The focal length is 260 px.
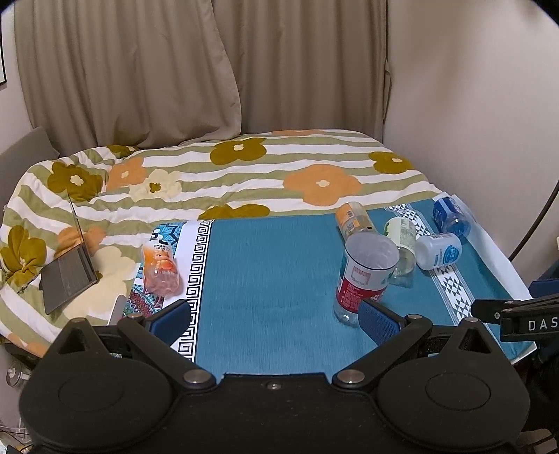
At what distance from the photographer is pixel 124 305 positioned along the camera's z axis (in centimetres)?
34.8

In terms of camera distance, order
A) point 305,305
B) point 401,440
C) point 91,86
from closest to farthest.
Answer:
point 401,440, point 305,305, point 91,86

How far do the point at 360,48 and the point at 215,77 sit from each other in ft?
2.733

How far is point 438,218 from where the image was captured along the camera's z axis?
45.9 cm

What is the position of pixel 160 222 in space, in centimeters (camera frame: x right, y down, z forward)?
(-38.2, -6.7, 81.7)

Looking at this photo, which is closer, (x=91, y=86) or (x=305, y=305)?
(x=305, y=305)

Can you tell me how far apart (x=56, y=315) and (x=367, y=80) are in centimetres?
180.6

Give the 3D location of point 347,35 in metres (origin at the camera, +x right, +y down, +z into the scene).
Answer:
(0.403, -1.144, 1.065)

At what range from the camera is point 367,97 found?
1.324m

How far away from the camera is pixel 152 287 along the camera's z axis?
35.6 centimetres

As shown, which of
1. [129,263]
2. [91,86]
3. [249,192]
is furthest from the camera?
[91,86]

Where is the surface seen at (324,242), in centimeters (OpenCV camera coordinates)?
(8.9, 0.1, 45.7)

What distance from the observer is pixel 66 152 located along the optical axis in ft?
3.831

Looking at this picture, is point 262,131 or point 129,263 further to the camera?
point 262,131

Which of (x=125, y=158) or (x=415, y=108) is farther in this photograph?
(x=125, y=158)

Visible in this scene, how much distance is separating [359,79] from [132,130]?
1382 millimetres

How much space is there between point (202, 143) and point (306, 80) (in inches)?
26.91

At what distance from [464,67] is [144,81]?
151.4 centimetres

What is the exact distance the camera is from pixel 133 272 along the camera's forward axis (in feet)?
2.175

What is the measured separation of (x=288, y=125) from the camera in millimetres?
1427

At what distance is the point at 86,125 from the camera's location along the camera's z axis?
1.117m

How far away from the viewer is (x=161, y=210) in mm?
866

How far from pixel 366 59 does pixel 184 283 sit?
1.506 meters
